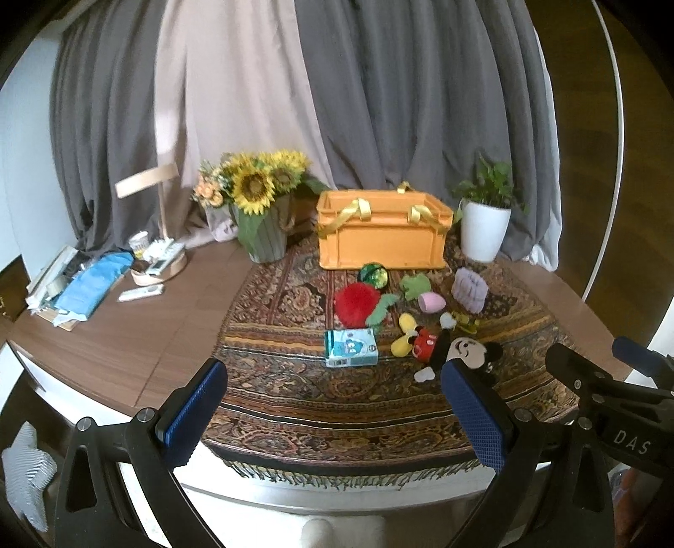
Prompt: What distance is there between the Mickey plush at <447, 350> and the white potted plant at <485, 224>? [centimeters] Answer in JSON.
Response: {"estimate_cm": 40.6}

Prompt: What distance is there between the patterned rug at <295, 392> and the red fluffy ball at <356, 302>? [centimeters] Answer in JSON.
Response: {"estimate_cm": 16.3}

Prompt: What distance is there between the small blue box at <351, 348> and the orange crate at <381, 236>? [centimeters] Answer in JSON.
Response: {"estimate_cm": 28.3}

